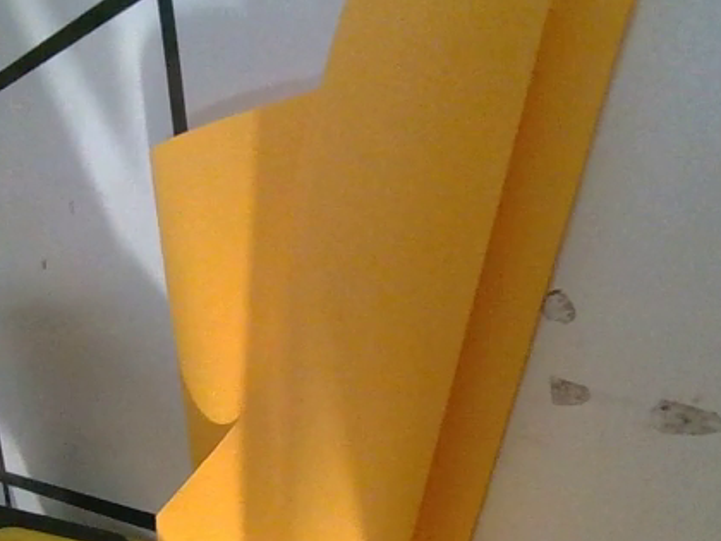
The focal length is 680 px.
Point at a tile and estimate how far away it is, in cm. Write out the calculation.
Location: (57, 279)
Opposite edges: (55, 58), (98, 494)
Apparent size = sqrt((98 - 55)**2 + (494 - 58)**2) = 438 px
Actual size ~ 9.5 cm
Depth = focal length * actual size / apparent size = 680 * 9.5 / 438 = 14.7 cm
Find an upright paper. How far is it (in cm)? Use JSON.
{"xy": [366, 263], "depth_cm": 7.6}
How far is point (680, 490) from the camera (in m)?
0.070
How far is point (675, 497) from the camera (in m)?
0.071
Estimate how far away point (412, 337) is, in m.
0.076
